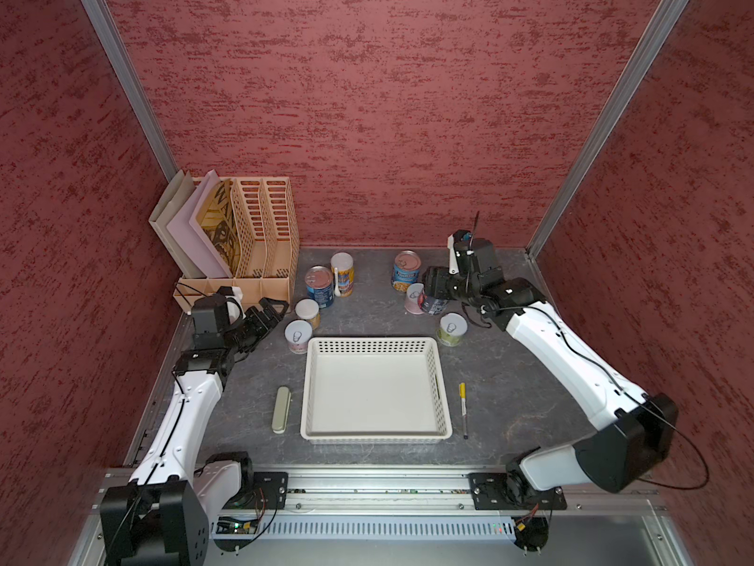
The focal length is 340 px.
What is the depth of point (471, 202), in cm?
111.5
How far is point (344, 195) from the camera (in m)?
1.101
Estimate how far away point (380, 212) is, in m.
1.154
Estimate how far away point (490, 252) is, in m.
0.588
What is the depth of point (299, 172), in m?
1.030
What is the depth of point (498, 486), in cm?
75.5
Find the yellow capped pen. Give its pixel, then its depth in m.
(463, 386), 0.899 m
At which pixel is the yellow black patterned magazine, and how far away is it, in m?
(219, 217), 1.019 m
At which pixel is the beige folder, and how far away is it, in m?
(181, 187), 0.957 m
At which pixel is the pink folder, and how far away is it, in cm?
(187, 228), 88.1 cm
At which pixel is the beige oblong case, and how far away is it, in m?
(283, 395), 0.857 m
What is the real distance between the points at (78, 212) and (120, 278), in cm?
17.6
